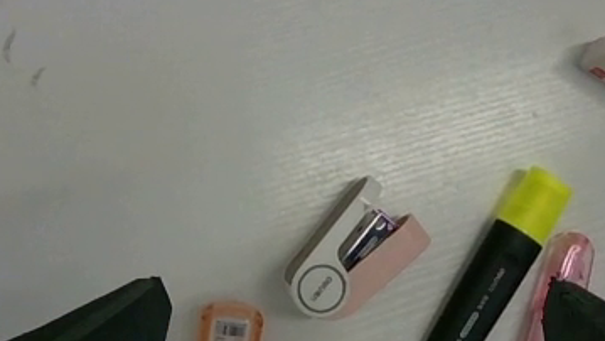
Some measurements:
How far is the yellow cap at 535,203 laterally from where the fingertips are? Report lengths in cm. right 8.3cm
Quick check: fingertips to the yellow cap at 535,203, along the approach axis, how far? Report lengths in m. roughly 0.126m
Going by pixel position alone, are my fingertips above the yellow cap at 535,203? no
